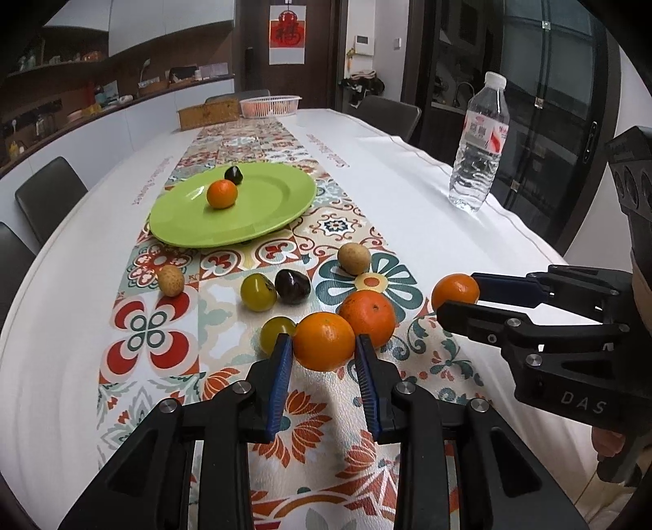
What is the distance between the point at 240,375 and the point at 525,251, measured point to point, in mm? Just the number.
381
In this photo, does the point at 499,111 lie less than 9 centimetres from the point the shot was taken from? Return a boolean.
false
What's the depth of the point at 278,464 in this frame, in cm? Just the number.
11.2
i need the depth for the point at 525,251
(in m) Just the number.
0.272
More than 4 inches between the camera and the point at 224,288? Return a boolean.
true
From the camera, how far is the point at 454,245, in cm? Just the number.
26.4
